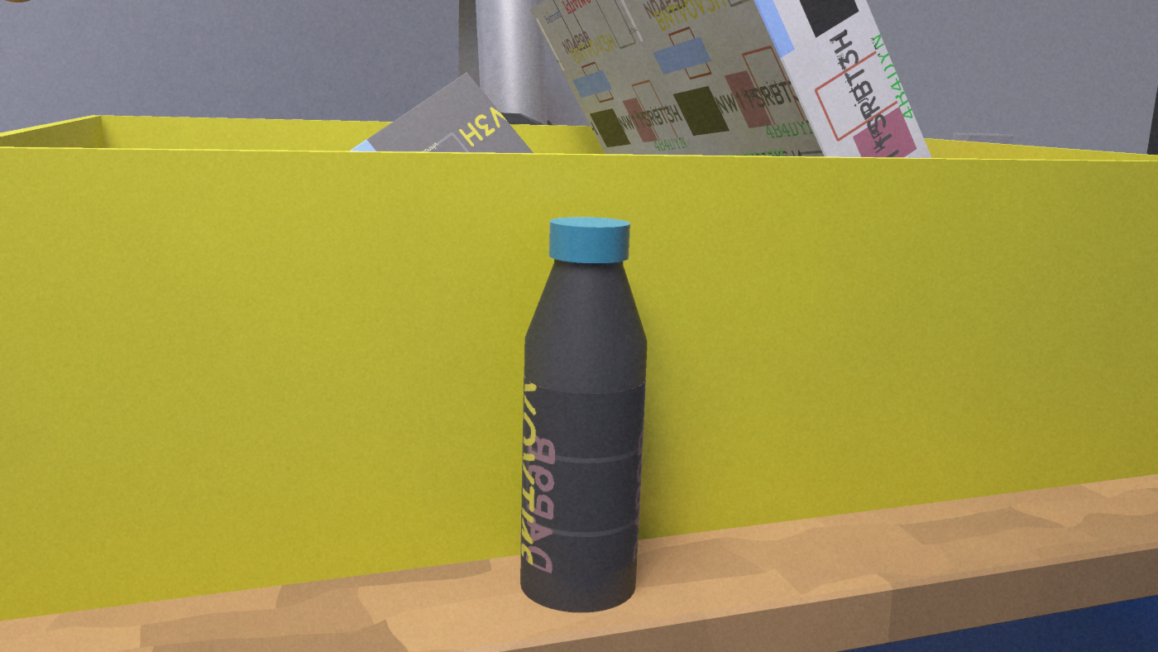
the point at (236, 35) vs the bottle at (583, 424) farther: The point at (236, 35)
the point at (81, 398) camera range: 34.6 centimeters
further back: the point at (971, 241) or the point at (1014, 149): The point at (1014, 149)
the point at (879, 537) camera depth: 44.6 centimeters
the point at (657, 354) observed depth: 41.8 centimeters
